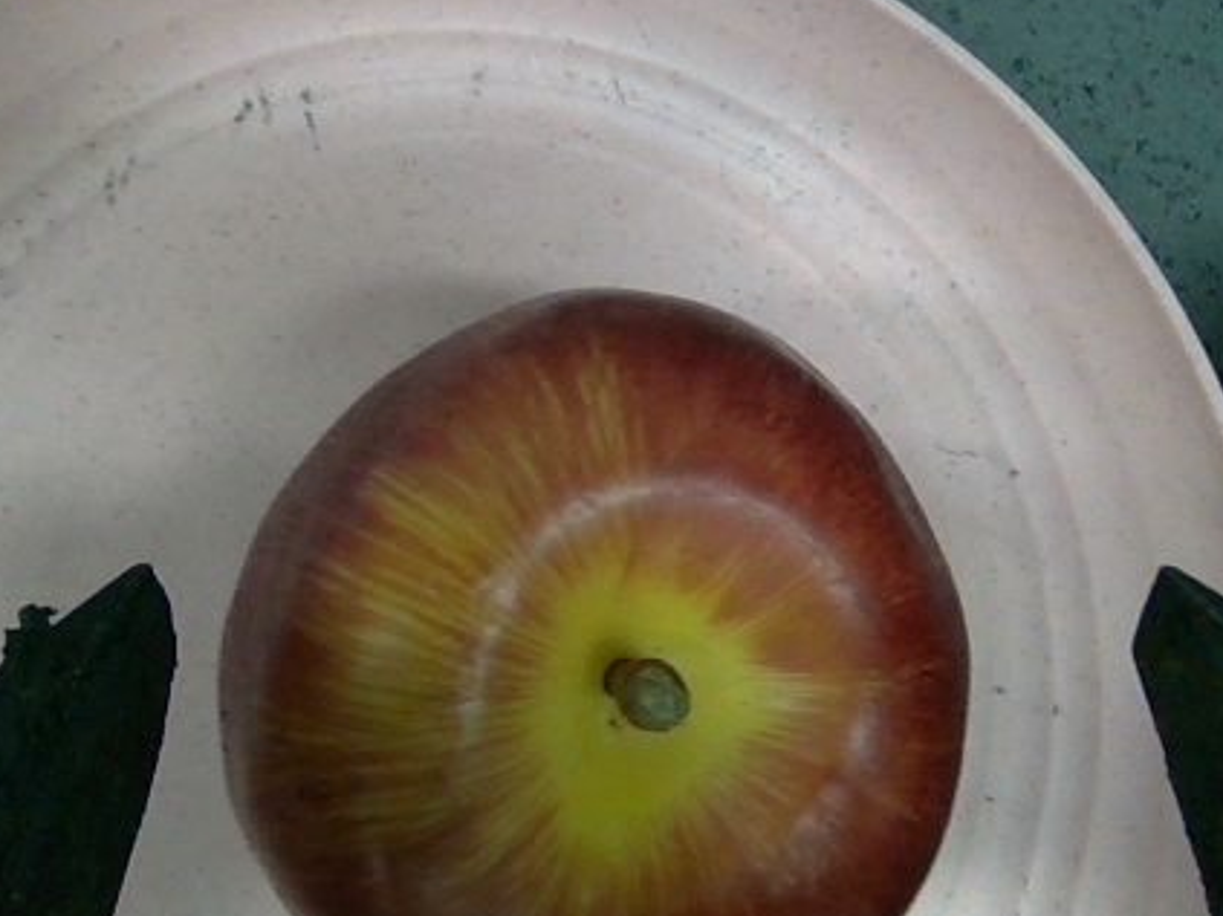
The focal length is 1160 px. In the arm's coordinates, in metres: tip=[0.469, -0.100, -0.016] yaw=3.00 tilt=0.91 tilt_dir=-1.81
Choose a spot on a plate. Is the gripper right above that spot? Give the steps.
Plate: at (478, 119)
Spot straight below the gripper: (649, 608)
Offset right in the picture ~ -0.012 m
Offset up in the picture ~ 0.085 m
Picture right, in the arm's axes = (cos(yaw), sin(yaw)) = (cos(3.00), sin(3.00)) = (-0.990, 0.141)
Picture up, in the arm's axes = (-sin(yaw), cos(yaw)) = (-0.141, -0.990)
Move = offset right * picture right + offset up * picture up = -0.012 * (-0.990, 0.141) + 0.085 * (-0.141, -0.990) = (0.000, -0.086) m
New position = tip + move = (0.469, -0.100) + (0.000, -0.086) = (0.469, -0.186) m
Distance to move = sqrt(0.000**2 + (-0.086)**2) = 0.086 m
Lined up (within 0.02 m)? 0.086 >= 0.02, so no
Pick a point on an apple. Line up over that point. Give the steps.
Apple: at (597, 830)
Spot straight below the gripper: (649, 608)
Offset right in the picture ~ -0.003 m
Offset up in the picture ~ -0.019 m
Picture right, in the arm's axes = (cos(yaw), sin(yaw)) = (cos(3.00), sin(3.00)) = (-0.990, 0.141)
Picture up, in the arm's axes = (-sin(yaw), cos(yaw)) = (-0.141, -0.990)
Move = offset right * picture right + offset up * picture up = -0.003 * (-0.990, 0.141) + (-0.019) * (-0.141, -0.990) = (0.006, 0.018) m
New position = tip + move = (0.469, -0.100) + (0.006, 0.018) = (0.475, -0.082) m
Distance to move = sqrt(0.006**2 + 0.018**2) = 0.019 m
Lined up to begin with (within 0.02 m)? 0.019 < 0.02, so yes
